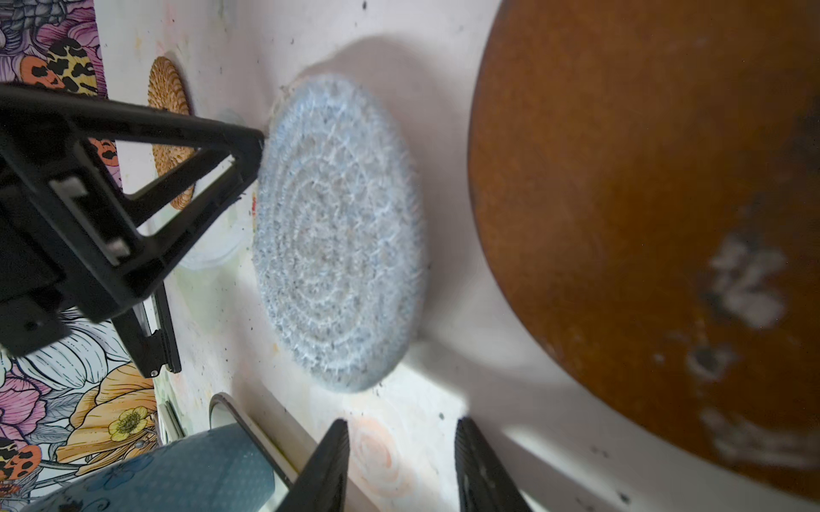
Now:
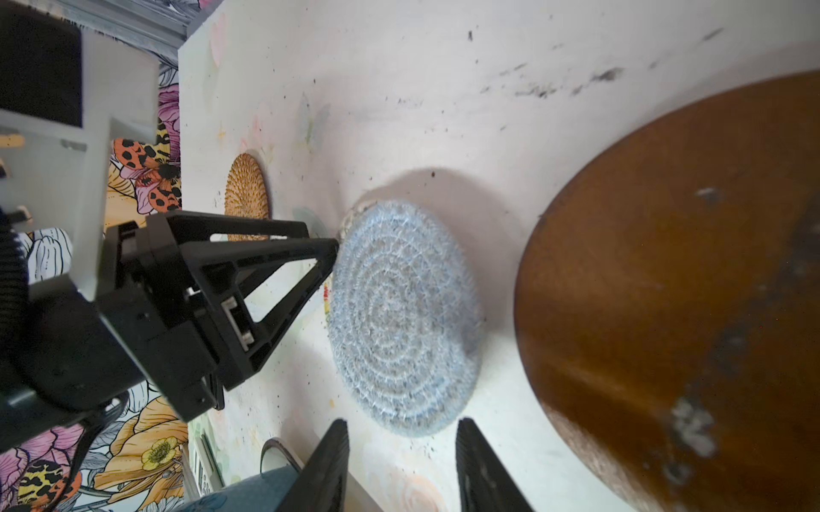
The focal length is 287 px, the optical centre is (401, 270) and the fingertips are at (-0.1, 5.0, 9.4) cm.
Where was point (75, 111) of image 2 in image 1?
out of view
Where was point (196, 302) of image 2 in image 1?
[1, 176]
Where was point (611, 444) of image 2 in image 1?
[604, 335]
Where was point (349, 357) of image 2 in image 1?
[273, 288]
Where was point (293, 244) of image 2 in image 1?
[187, 121]
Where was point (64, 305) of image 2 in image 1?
out of view
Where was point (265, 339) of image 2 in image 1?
[151, 253]
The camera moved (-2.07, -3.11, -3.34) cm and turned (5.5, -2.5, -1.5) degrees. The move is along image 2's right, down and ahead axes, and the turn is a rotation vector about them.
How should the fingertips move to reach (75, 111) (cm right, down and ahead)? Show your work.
Match in image 1: out of view, so can't triangulate
Depth by eye ~ 10.0 cm
Right of the camera ~ -11.3 cm
Down from the camera ~ -5.2 cm
Offset = (right, down, depth) - fingertips = (-11.3, -5.2, 10.0) - (-0.1, 5.0, 9.4) = (-11.2, -10.2, 0.6) cm
Between the fingers? no
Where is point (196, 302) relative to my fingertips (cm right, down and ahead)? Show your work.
Match in image 1: (1, 176)
Lens distortion: small
Without the rotation = (1, 176) rotated by (-5.5, 2.5, 1.5) degrees = (47, 201)
Disparity in x = 47 - 196 = -149 px
Pixels from centre = 47 - 401 = -354 px
Depth = (focal length * move right - pixels from centre * move ahead) / disparity = (287 * (-2.07) - (-354) * (-3.34)) / (-149) = (-594.09 - 1182.36) / (-149) = -1776.45 / (-149) = 11.9 cm
Right of the camera = (x - centre x) * depth / focal length = (196 - 401) * 11.9 / 287 = -8.5 cm
Down from the camera = (y - centre y) * depth / focal length = (302 - 270) * 11.9 / 287 = 1.3 cm
Offset = (right, down, depth) - fingertips = (-8.5, 1.3, 11.9) - (-0.1, 5.0, 9.4) = (-8.4, -3.7, 2.5) cm
Between the fingers? no
